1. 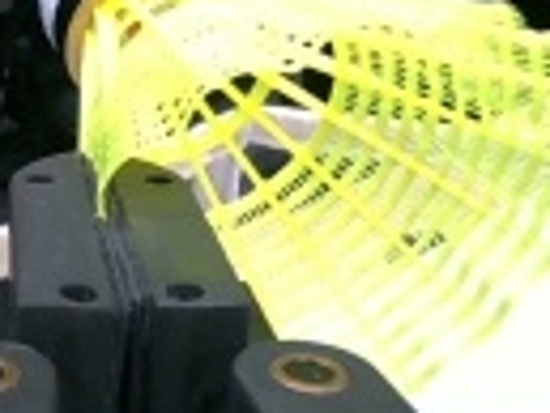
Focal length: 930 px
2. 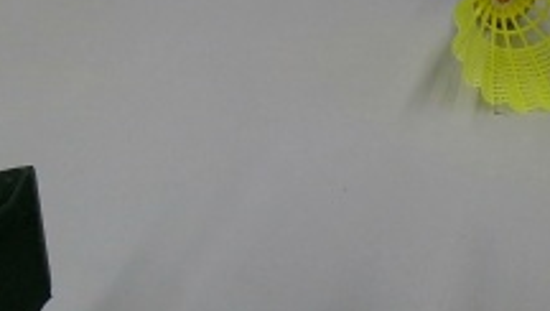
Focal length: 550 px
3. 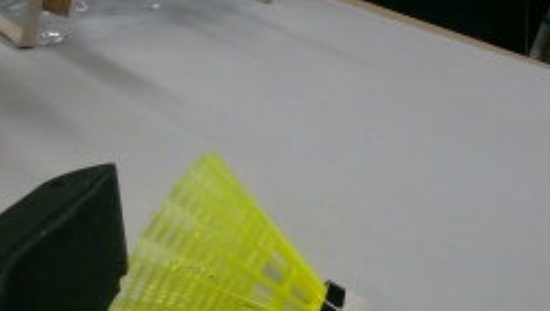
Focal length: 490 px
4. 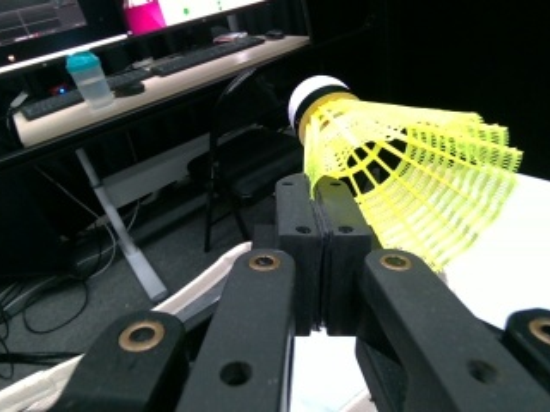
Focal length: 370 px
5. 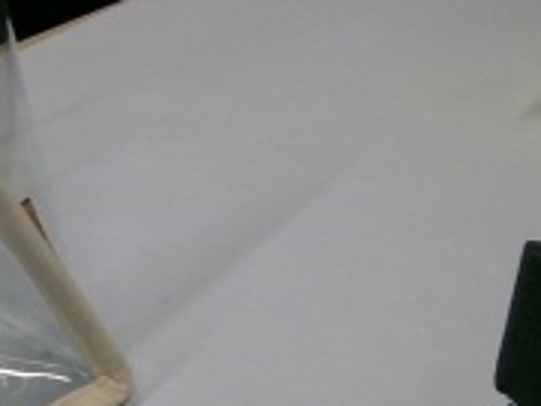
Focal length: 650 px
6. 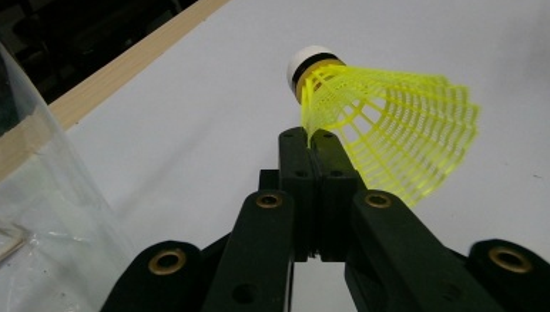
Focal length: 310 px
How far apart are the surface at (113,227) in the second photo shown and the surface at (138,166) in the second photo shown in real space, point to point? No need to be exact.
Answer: 3 centimeters
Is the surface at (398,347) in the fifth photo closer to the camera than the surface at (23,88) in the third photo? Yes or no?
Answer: Yes
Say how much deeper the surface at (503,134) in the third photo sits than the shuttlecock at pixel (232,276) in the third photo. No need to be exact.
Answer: 17 centimeters
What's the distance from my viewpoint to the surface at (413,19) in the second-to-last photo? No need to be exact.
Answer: 46 centimeters
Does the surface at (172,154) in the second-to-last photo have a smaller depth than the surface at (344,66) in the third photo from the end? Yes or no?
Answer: Yes
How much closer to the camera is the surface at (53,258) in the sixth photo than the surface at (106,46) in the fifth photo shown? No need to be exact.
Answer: 25 centimeters
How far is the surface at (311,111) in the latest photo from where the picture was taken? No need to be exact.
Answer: 11 centimeters
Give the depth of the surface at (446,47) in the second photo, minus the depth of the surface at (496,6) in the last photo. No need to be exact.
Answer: -10 centimeters
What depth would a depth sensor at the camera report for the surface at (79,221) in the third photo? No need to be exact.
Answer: 7 centimeters
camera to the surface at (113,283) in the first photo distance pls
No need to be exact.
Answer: 9 centimeters
